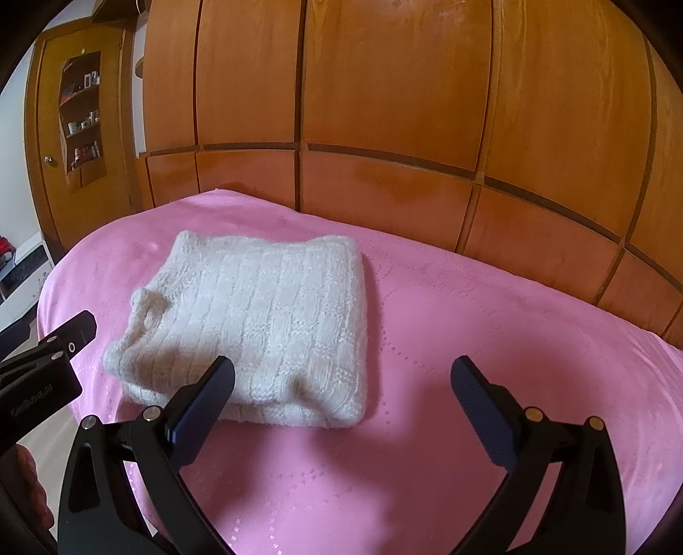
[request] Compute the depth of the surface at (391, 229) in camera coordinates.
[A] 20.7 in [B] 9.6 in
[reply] A
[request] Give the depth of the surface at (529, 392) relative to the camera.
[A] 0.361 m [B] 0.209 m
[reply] B
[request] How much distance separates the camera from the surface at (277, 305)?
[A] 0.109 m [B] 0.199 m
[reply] B
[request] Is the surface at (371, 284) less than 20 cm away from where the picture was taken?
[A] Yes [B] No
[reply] B
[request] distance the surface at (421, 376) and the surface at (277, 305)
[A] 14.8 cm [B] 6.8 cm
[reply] A
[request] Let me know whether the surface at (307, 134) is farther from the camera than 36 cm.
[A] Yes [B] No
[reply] A
